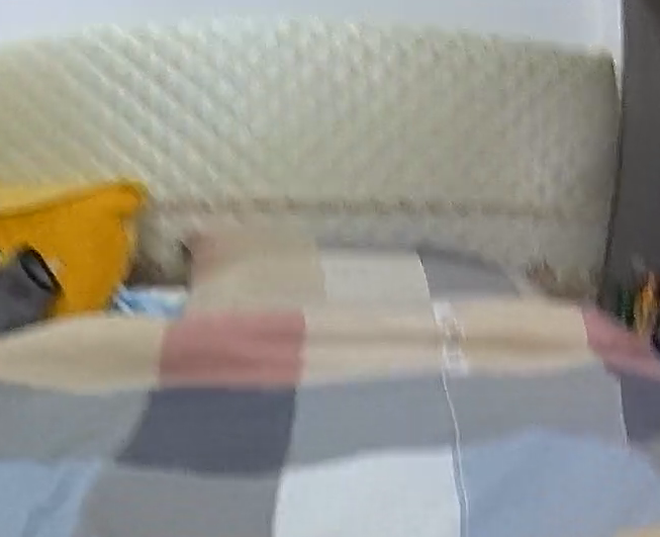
Q: The spot at pixel (575, 362) — depth? Give it in mm. Use a full sentence.
A: As far as I can tell, the spot at pixel (575, 362) is 815 mm from the camera.
Q: Relative to the camera, is the spot at pixel (528, 536) nearer than the spot at pixel (503, 225)? (Y/N)
A: Y
Q: Need depth of the spot at pixel (258, 39) from the camera. Give it in mm. Use a full sentence.
A: The spot at pixel (258, 39) sits 1094 mm from the camera.
Q: From where the camera is, is the spot at pixel (454, 356) the more distant one compared to the spot at pixel (268, 205)? (Y/N)
A: N
Q: How far does the camera sit from the spot at pixel (370, 67)? Give it in mm. Use a full sentence.
A: The distance from the camera to the spot at pixel (370, 67) is 1113 mm.
